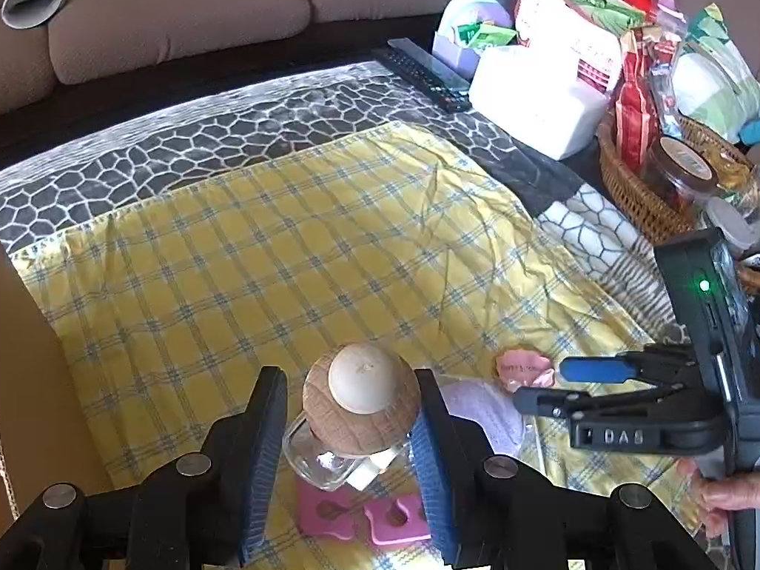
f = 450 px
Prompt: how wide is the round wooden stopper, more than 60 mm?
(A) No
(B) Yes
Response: A

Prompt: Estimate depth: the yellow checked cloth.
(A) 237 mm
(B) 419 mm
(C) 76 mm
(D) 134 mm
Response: B

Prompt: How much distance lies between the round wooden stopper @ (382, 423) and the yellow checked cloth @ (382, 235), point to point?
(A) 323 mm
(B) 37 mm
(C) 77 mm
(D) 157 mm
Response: A

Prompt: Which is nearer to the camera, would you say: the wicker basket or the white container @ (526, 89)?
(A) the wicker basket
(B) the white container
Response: A

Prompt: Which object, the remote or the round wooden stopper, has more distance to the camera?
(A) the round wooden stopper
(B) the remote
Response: B

